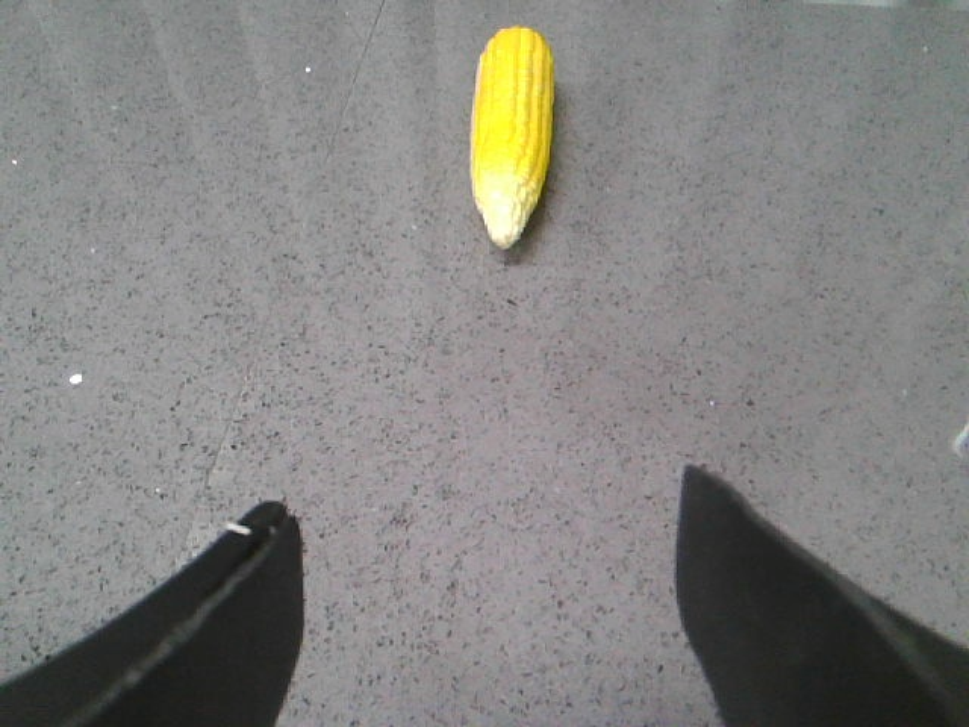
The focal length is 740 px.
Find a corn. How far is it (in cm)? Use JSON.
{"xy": [512, 84], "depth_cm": 44.5}
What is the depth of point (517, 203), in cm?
39.6
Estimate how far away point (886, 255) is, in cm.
41.4
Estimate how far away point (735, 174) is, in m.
0.46
